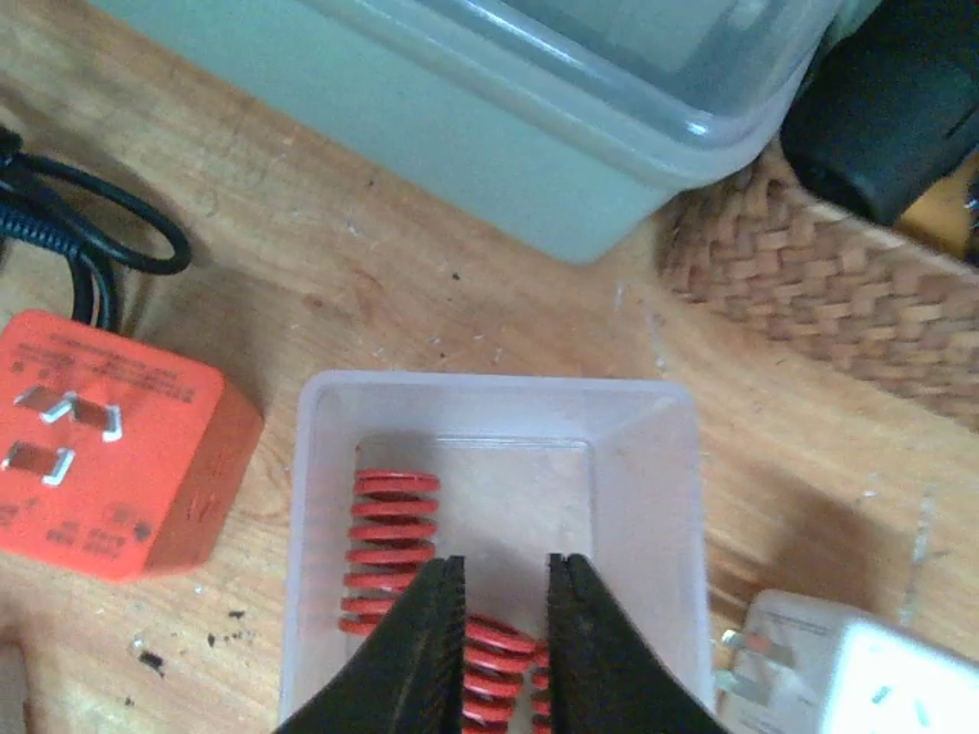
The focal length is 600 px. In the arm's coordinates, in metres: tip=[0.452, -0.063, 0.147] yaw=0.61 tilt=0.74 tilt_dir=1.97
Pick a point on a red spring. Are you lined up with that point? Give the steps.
Red spring: at (392, 531)
Spot straight below the gripper: (443, 559)
Offset right in the picture ≈ -0.019 m
Offset up in the picture ≈ 0.010 m
Picture right, in the arm's axes = (cos(yaw), sin(yaw)) = (cos(0.61), sin(0.61)) = (0.820, 0.573)
Picture up, in the arm's axes = (-sin(yaw), cos(yaw)) = (-0.573, 0.820)
Move = offset right × picture right + offset up × picture up = -0.019 × (0.820, 0.573) + 0.010 × (-0.573, 0.820) = (-0.021, -0.003) m
Goal = tip + move = (0.452, -0.063) + (-0.021, -0.003) = (0.431, -0.066) m
Distance to move = √((-0.021)² + (-0.003)²) = 0.021 m
Lined up (within 0.02 m)? 0.021 ≥ 0.02, so no
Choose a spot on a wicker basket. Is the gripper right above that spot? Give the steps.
Wicker basket: at (837, 286)
Spot straight below the gripper: (443, 559)
Offset right in the picture ≈ 0.128 m
Offset up in the picture ≈ 0.089 m
Picture right, in the arm's axes = (cos(yaw), sin(yaw)) = (cos(0.61), sin(0.61)) = (0.820, 0.573)
Picture up, in the arm's axes = (-sin(yaw), cos(yaw)) = (-0.573, 0.820)
Move = offset right × picture right + offset up × picture up = 0.128 × (0.820, 0.573) + 0.089 × (-0.573, 0.820) = (0.054, 0.146) m
Goal = tip + move = (0.452, -0.063) + (0.054, 0.146) = (0.506, 0.083) m
Distance to move = √(0.054² + 0.146²) = 0.156 m
Lined up (within 0.02 m)? 0.156 ≥ 0.02, so no
